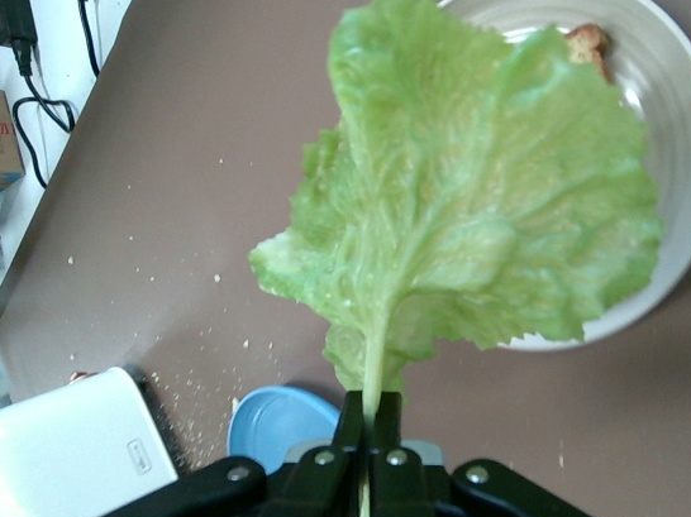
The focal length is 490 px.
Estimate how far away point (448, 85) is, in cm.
13.1
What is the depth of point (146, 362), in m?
0.61
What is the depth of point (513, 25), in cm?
26.5
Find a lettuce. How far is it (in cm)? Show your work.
Position in the image: (473, 205)
Edge pixels: (309, 305), (592, 67)
Size in the image = √((592 - 309)² + (305 - 67)²) = 370 px
Physical size ≈ 10.3 cm
Depth = focal length · physical size / size in the image = 490 · 10.3 / 370 = 13.6 cm
